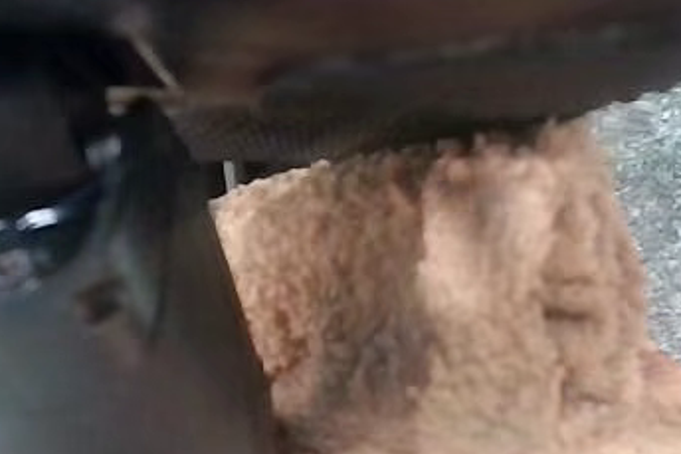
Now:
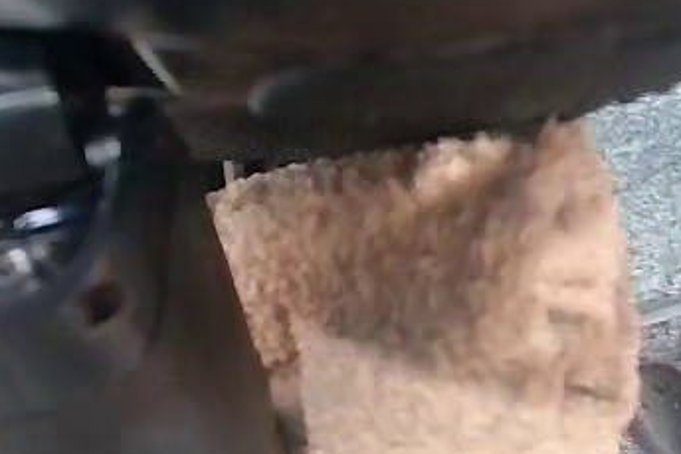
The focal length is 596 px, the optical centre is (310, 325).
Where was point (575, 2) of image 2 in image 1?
on the gripper
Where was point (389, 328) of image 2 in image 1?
moved
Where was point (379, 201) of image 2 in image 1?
moved
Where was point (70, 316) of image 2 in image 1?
on the gripper
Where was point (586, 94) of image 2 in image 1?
on the gripper
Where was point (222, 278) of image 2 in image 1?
on the gripper
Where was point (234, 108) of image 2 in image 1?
on the gripper
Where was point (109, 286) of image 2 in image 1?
on the gripper
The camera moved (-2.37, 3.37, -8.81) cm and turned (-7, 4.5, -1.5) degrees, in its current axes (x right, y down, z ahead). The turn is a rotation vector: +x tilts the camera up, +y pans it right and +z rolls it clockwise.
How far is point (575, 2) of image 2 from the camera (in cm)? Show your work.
In image 1: it moves with the camera, so can't triangulate
Depth by eye ≈ 4.8 cm
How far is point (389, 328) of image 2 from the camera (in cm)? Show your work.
In image 1: it moved, so can't triangulate
Depth by eye ≈ 8.5 cm
